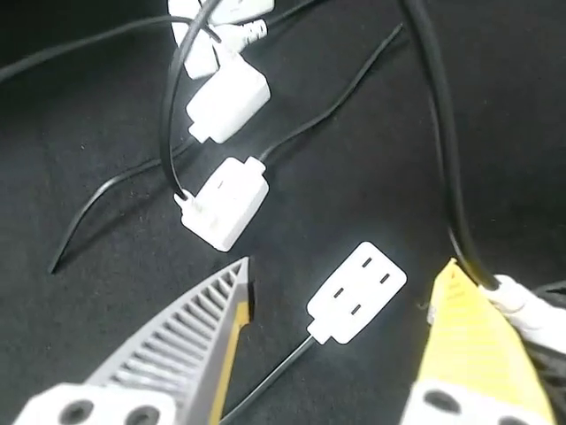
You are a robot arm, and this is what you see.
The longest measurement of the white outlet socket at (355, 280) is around fifty-seven millimetres.
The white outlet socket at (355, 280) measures thirty millimetres across.
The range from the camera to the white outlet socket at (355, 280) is two hundred thirteen millimetres.
